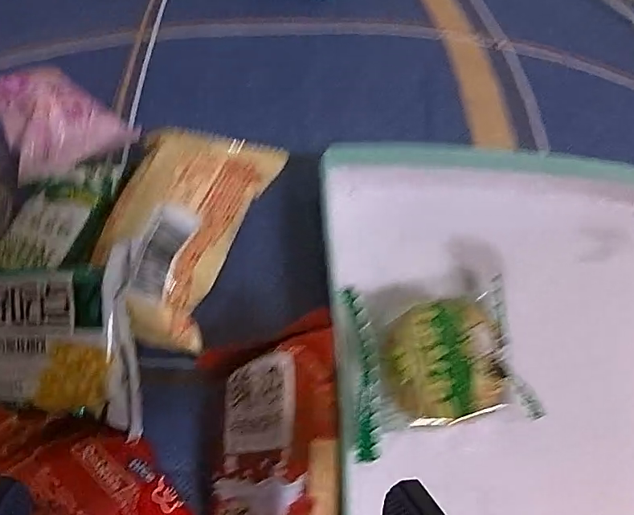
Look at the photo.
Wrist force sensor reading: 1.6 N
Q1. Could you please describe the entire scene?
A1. A number of packets in pink, yellow, red, green and white are gathered on the left, over a blue surface patterned with lines. On the right is a white surface with a pale green rim, holding a round, yellowish item in a clear wrapper with green markings. Dark tips, apparently belonging to the gripper, are visible at the bottom edge.

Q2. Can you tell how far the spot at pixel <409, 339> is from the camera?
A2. 185 mm

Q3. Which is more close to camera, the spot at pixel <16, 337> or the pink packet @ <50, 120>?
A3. the spot at pixel <16, 337>

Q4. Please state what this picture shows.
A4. The picture shows several colourful packets on a blue patterned surface beside a white surface with a green edge, on which a small clear-wrapped item rests.

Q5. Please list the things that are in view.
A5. Assorted packets, a clear-wrapped round item, a green-rimmed white surface, a blue patterned surface, dark gripper tips

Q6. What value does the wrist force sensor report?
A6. 1.6 N

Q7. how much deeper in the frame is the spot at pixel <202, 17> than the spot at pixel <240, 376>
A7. 140 mm

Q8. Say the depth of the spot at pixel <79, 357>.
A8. 153 mm

